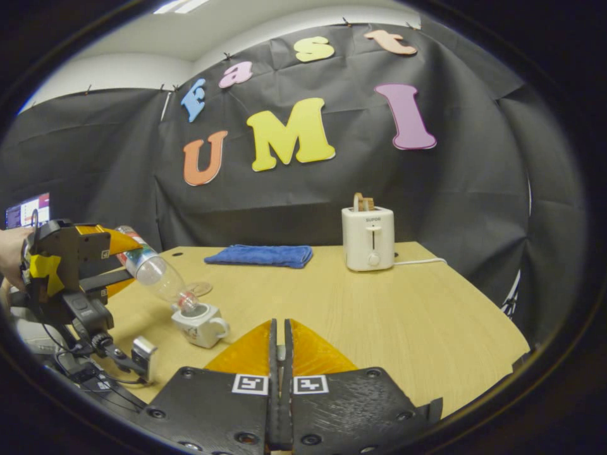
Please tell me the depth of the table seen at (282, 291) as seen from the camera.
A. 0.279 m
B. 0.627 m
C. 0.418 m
C.

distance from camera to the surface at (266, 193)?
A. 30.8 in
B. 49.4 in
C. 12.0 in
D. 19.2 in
A.

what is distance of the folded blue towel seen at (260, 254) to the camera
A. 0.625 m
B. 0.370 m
A.

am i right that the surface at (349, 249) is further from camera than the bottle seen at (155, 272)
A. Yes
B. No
A.

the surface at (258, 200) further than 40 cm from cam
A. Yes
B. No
A.

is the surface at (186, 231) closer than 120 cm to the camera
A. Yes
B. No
A.

